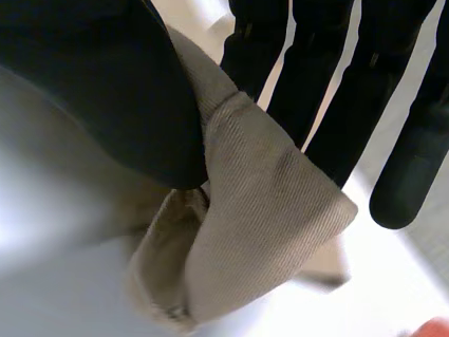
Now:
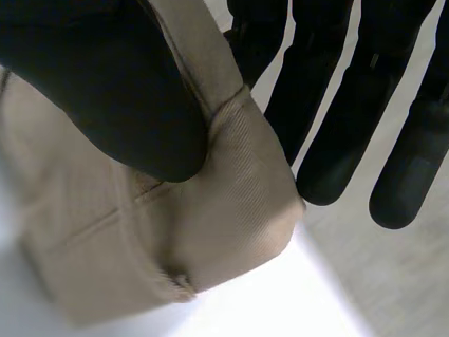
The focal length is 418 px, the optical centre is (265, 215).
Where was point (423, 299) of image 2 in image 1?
out of view
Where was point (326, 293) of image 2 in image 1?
[393, 242]
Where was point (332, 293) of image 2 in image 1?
[398, 242]
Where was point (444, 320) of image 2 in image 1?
out of view
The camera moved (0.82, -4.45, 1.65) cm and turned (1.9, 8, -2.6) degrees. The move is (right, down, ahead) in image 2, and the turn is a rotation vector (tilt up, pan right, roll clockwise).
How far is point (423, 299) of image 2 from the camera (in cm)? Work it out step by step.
Same point in image 1: out of view, so can't triangulate
Estimated depth ~ 56.5 cm
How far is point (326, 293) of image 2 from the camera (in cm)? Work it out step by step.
Same point in image 1: (393, 242)
Lens distortion: small
With the camera's turn undone = (393, 242) rotated by (-1.9, -8, 2.6) degrees = (330, 259)
Disparity in y = 259 - 293 = -34 px
Pixels from centre = 259 - 215 = 44 px
Depth = (focal length * move down - pixels from centre * move ahead) / disparity = (418 * (-4.45) - 44 * 1.65) / (-34) = (-1860.1 - 72.6) / (-34) = -1932.7 / (-34) = 56.8 cm
